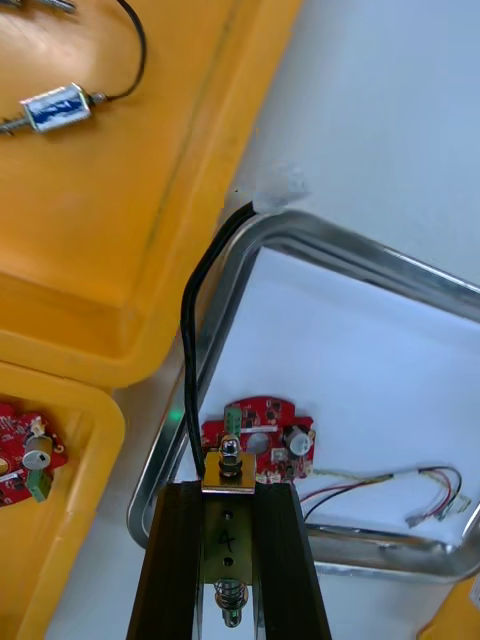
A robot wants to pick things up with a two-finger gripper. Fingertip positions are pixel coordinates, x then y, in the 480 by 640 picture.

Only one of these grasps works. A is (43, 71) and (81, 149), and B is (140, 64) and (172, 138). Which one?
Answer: A

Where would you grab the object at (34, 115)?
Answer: [[44, 73], [77, 149]]

